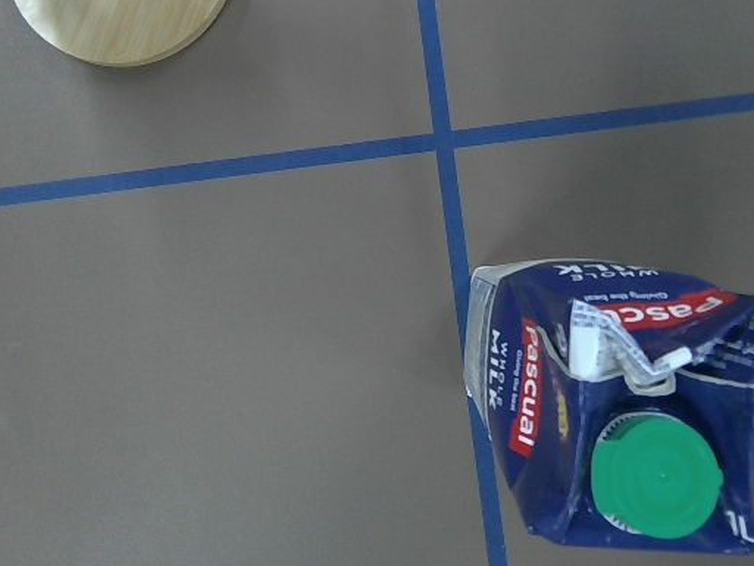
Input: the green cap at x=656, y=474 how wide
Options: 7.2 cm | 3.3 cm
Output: 3.3 cm
